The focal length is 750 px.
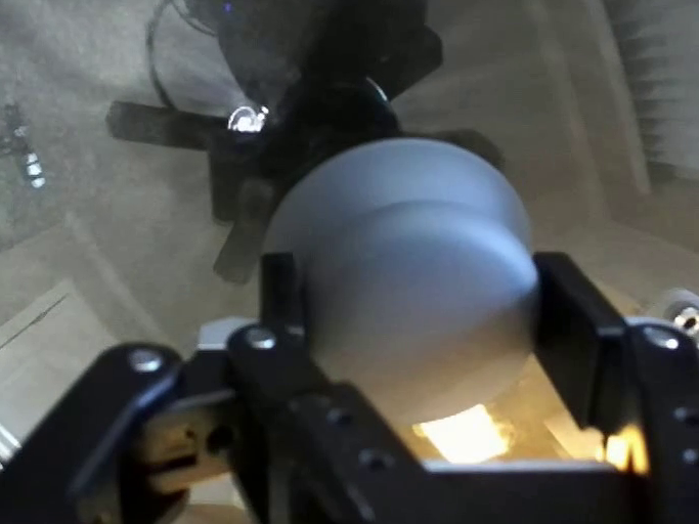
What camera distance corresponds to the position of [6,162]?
0.200 metres

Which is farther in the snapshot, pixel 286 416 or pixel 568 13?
pixel 568 13

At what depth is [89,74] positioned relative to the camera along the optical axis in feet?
0.635

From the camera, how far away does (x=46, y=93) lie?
0.194m

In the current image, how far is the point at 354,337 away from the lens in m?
0.157

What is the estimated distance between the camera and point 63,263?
21.9 cm

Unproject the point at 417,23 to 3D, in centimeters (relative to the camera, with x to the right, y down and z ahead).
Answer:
(1.8, -6.4, 20.2)

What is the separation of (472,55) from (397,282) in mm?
86

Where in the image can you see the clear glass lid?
(31, 75)

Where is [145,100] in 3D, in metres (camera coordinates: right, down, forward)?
(-0.056, -0.044, 0.200)

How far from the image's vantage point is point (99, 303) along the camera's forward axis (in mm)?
227

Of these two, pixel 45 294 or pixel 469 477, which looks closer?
pixel 469 477

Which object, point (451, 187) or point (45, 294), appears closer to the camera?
point (451, 187)

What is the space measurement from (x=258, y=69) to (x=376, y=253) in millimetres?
74

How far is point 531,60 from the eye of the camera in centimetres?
21.3

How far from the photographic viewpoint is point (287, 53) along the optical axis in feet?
0.651
